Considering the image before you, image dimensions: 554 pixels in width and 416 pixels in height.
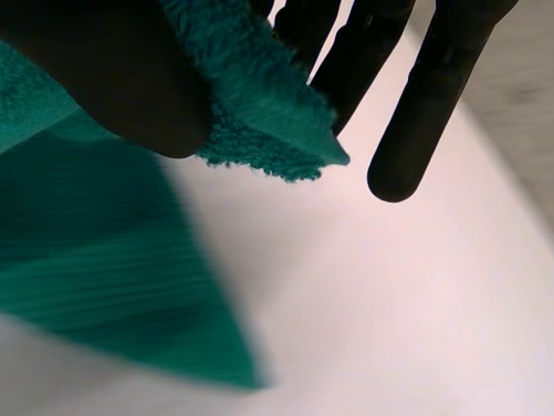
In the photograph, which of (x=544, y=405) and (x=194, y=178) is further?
(x=544, y=405)

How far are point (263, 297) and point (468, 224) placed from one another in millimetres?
286

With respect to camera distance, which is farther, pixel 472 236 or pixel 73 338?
pixel 472 236

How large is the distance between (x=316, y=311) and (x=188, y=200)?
104mm

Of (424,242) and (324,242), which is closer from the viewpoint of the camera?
(324,242)

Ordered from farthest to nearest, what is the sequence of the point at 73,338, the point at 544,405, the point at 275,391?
1. the point at 544,405
2. the point at 275,391
3. the point at 73,338

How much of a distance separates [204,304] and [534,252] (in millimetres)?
449

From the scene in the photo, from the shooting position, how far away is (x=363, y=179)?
0.380m

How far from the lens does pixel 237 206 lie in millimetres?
277

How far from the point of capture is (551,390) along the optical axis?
0.399 meters

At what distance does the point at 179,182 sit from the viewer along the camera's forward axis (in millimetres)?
257

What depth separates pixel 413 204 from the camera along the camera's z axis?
0.409 m

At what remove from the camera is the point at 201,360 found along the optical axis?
21.8 cm

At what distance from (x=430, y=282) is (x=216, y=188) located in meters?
0.200

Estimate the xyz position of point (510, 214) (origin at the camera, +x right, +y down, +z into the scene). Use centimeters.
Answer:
(27.9, 0.7, 53.2)

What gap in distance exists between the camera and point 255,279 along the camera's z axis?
25.9 centimetres

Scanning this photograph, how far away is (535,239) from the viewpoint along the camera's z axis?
1.786 ft

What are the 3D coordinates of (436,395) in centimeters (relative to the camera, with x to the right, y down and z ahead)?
(10.8, 12.7, 30.5)

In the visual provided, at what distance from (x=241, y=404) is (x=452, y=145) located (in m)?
0.421

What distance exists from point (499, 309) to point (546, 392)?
0.247 ft

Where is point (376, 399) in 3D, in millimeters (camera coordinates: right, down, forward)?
(60, 116, 272)

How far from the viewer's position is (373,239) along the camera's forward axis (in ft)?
1.133

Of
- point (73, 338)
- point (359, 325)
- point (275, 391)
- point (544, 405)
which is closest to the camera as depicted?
point (73, 338)
